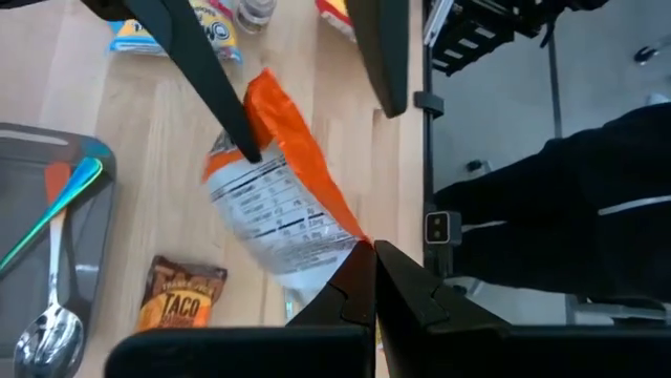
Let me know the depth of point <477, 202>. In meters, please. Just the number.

1.021

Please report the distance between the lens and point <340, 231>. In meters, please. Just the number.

0.115

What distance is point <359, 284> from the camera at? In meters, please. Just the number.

0.074

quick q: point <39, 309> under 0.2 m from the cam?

No

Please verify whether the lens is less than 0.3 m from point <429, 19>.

No

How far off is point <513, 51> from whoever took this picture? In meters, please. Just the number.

2.046

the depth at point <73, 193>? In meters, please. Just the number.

0.308

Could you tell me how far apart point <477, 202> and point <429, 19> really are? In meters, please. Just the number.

0.619

